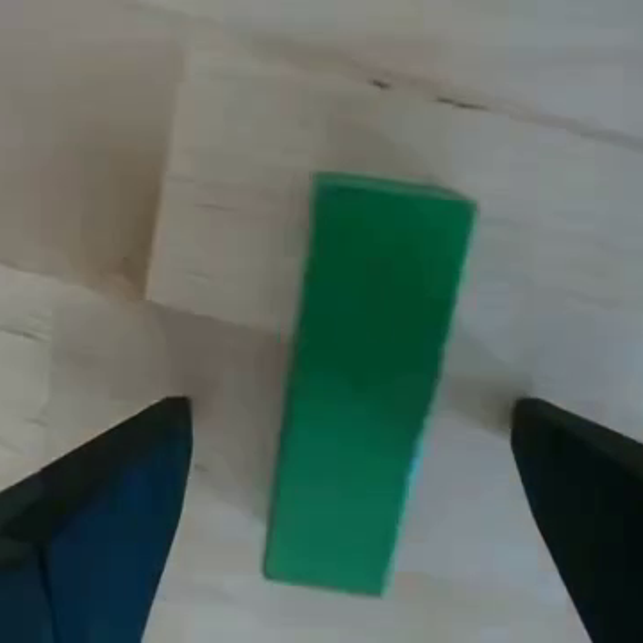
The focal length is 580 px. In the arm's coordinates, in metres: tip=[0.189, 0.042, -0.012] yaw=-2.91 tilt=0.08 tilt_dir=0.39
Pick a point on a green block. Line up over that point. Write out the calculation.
Green block: at (367, 374)
Where the gripper would land: (362, 414)
Error right in the picture ≈ 0.000 m
Error up in the picture ≈ 0.016 m
Picture right, in the arm's axes = (cos(yaw), sin(yaw)) = (cos(-2.91), sin(-2.91)) = (-0.973, -0.230)
Picture up, in the arm's axes = (-sin(yaw), cos(yaw)) = (0.230, -0.973)
Move = error right × picture right + error up × picture up = 0.000 × (-0.973, -0.230) + 0.016 × (0.230, -0.973) = (0.004, -0.016) m
Target = tip + move = (0.189, 0.042) + (0.004, -0.016) = (0.193, 0.026) m
Distance to move = √(0.004² + (-0.016)²) = 0.016 m
Lined up before the move (within 0.02 m)? 0.016 < 0.02, so yes
